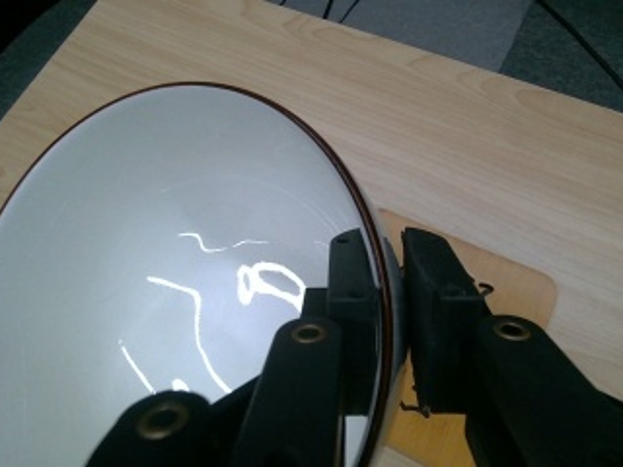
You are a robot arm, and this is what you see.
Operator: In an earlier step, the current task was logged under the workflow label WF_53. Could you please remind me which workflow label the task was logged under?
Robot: The task was logged under the workflow label WF_53.
Operator: how far the white bowl at (154, 271) from the spot at (520, 292)
Tell me briefly.
Robot: Just about 0.226 meters.
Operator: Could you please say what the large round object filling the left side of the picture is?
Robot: A white bowl with a brown rim
Operator: So how far away from us is the spot at pixel (351, 265) in this picture? Tell me briefly.
Robot: Its depth is about 0.086 meters.
Operator: The spot at (520, 292) and the white bowl at (154, 271): which is further from the camera? Tell me briefly.
Robot: I think the spot at (520, 292).
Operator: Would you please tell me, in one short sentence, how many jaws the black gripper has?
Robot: The black gripper has two jaws.
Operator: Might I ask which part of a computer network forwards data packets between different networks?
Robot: A router
Operator: What's the camera's distance to the spot at pixel (73, 67)? Tell me briefly.
Robot: 0.420 meters from the camera.
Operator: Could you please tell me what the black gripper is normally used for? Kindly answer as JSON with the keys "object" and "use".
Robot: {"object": "black gripper", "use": "grasping and holding objects"}
